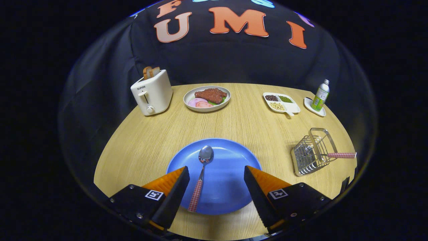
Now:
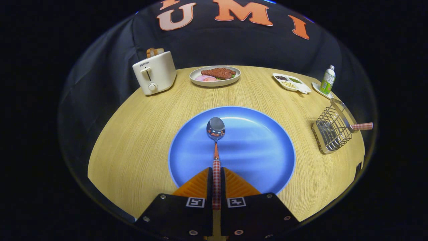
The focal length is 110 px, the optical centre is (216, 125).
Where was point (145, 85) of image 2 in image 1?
[143, 107]
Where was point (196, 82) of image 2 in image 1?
[189, 107]
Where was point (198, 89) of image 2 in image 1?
[191, 114]
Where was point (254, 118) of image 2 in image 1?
[234, 147]
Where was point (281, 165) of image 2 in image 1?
hidden
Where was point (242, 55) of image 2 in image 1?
[236, 71]
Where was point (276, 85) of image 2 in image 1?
[264, 107]
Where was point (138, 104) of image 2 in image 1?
[138, 124]
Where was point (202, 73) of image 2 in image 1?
[196, 95]
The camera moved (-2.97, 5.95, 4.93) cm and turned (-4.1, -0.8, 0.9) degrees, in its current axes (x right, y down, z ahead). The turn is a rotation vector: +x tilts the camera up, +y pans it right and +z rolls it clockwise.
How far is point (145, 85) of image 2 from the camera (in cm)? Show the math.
In image 1: (143, 107)
Lens distortion: too large to triangulate
Depth by eye: about 30.2 cm
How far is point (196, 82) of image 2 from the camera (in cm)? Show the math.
In image 1: (189, 107)
Lens distortion: too large to triangulate
Depth by eye: about 34.3 cm
